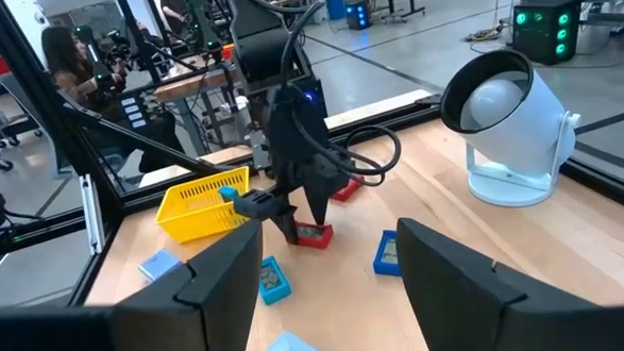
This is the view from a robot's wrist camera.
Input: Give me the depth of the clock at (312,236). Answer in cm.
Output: Estimated at 48.4 cm.
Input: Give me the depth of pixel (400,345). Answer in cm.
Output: Estimated at 33.3 cm.
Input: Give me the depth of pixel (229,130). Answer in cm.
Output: Estimated at 280.2 cm.
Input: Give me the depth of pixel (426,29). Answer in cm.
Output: Estimated at 502.7 cm.
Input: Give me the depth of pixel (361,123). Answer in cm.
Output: Estimated at 77.1 cm.
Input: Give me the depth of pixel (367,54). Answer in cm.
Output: Estimated at 461.4 cm.
